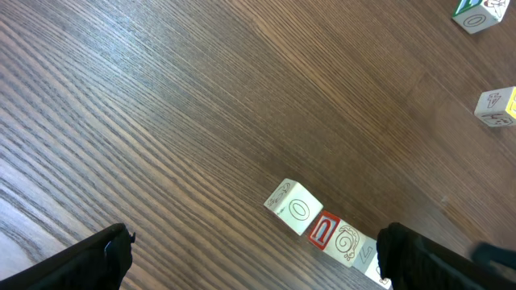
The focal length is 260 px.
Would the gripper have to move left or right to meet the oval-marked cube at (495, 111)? Right
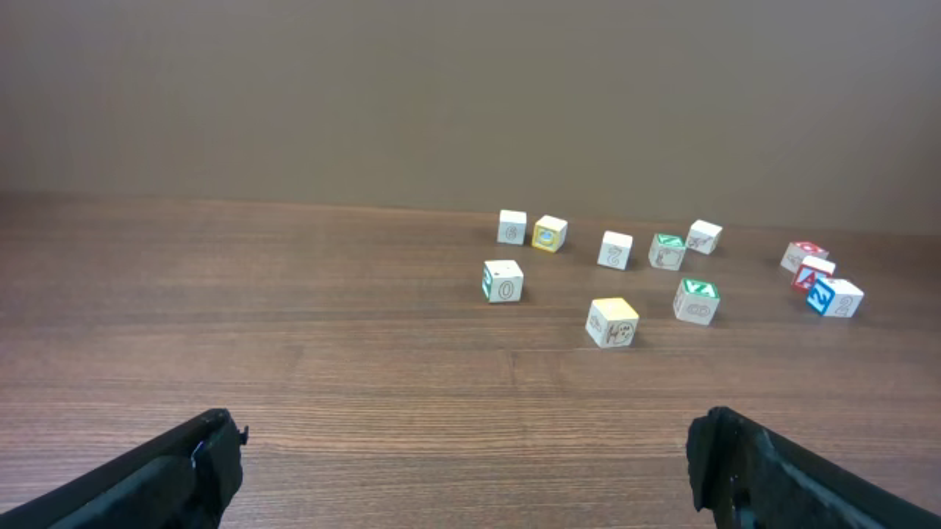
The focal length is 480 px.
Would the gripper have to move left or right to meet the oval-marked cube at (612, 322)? Right
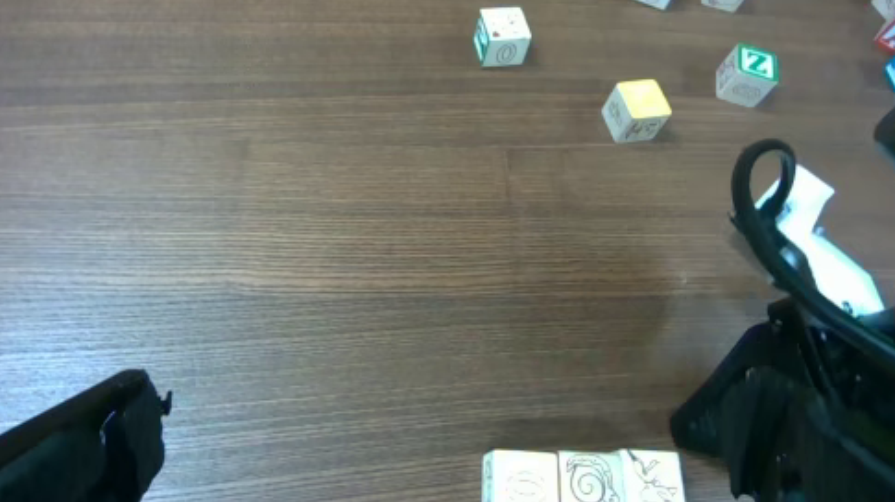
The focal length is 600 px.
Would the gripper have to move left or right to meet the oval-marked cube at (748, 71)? Right
